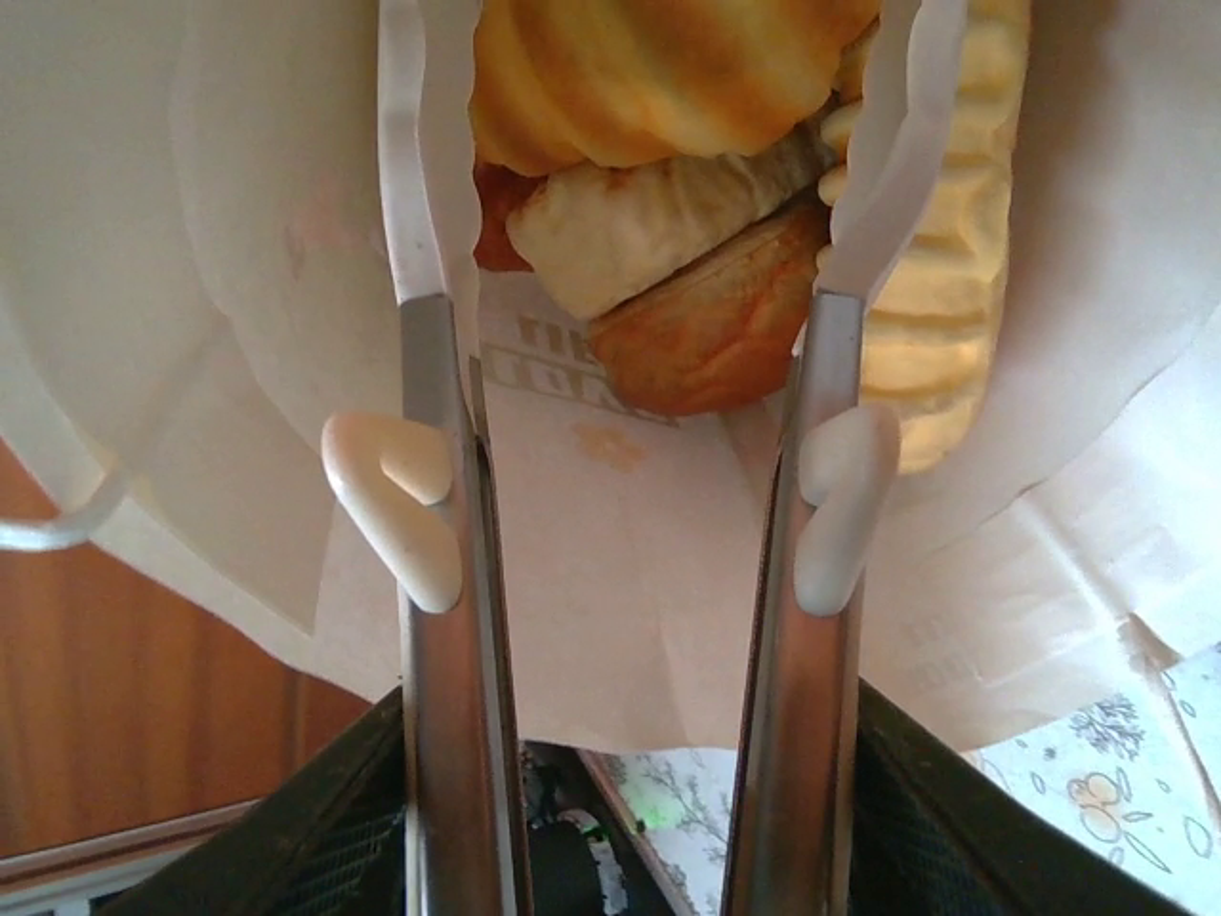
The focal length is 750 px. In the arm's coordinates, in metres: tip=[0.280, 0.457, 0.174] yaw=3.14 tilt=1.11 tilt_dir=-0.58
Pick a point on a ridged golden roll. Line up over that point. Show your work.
Ridged golden roll: pixel (935, 319)
Spot straight below the gripper: (1202, 605)
Error right in the image ≈ -0.025 m
Error up in the image ≈ 0.068 m
Image right, in the arm's axes = (cos(yaw), sin(yaw)) = (cos(3.14), sin(3.14)) = (-1.000, 0.002)
Image up, in the arm's axes = (-sin(yaw), cos(yaw)) = (-0.002, -1.000)
Move = error right × image right + error up × image up = -0.025 × (-1.000, 0.002) + 0.068 × (-0.002, -1.000) = (0.025, -0.068) m
Goal = tip + move = (0.280, 0.457) + (0.025, -0.068) = (0.305, 0.389) m
Length of the move = √(0.025² + (-0.068)²) = 0.072 m
Lined up already (within 0.02 m)? 0.072 ≥ 0.02, so no
